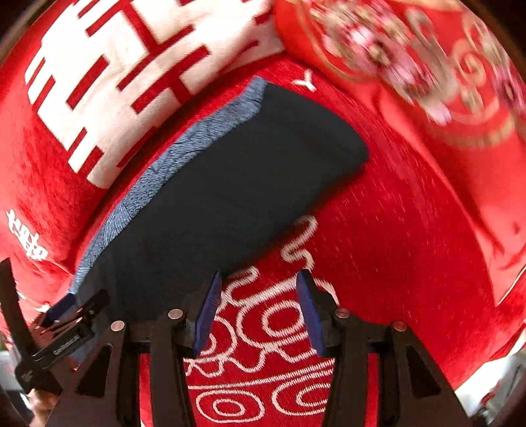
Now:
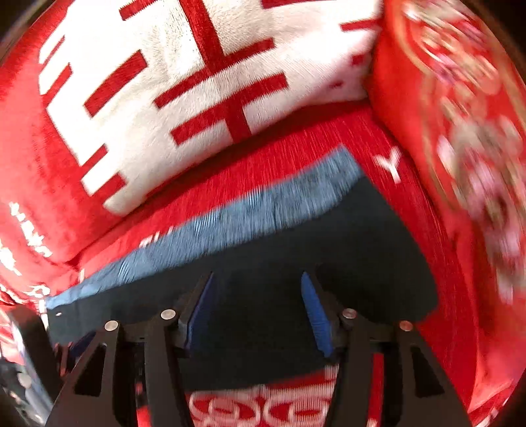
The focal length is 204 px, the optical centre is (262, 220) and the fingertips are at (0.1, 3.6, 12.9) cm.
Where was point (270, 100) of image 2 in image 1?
[200, 66]
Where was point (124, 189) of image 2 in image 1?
[102, 159]
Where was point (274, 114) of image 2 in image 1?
[205, 75]
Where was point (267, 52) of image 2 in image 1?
[189, 34]
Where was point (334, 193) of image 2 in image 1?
[254, 105]
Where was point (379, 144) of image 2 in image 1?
[295, 72]
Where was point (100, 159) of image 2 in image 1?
[82, 140]
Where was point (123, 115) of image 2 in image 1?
[96, 101]
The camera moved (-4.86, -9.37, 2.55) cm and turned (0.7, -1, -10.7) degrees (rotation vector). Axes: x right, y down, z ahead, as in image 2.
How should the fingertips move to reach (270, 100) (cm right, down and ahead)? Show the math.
Same point in image 1: (200, 66)
Lens distortion: too large to triangulate
Depth by eye ≈ 18.2 cm
Right of the camera ≈ 0.9 cm
Down from the camera ≈ -12.3 cm
Offset = (right, down, depth) − fingertips = (0.9, -12.3, 18.2) − (0.1, 3.6, 12.9) = (0.8, -15.9, 5.3) cm
Is that point where the fingertips would close? no
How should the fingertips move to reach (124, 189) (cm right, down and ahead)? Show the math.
Same point in image 1: (102, 159)
Lens distortion: too large to triangulate
Depth by eye ≈ 21.1 cm
Right of the camera ≈ -17.3 cm
Down from the camera ≈ -3.9 cm
Offset = (right, down, depth) − fingertips = (-17.3, -3.9, 21.1) − (0.1, 3.6, 12.9) = (-17.4, -7.5, 8.2) cm
Is that point where the fingertips would close? no
